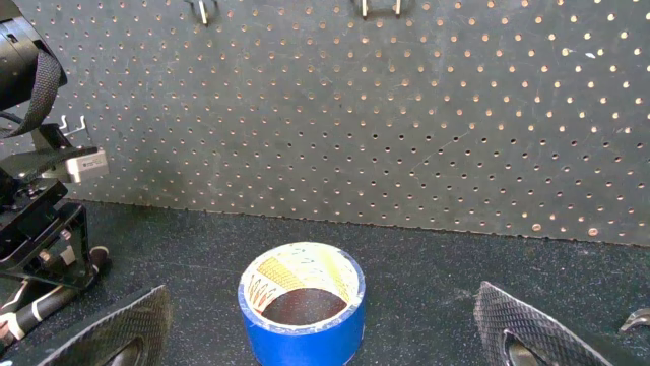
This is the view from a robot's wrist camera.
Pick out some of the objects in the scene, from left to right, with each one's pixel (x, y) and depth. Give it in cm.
blue tape roll: [333, 342], 22.4 cm
black pegboard: [530, 118], 30.2 cm

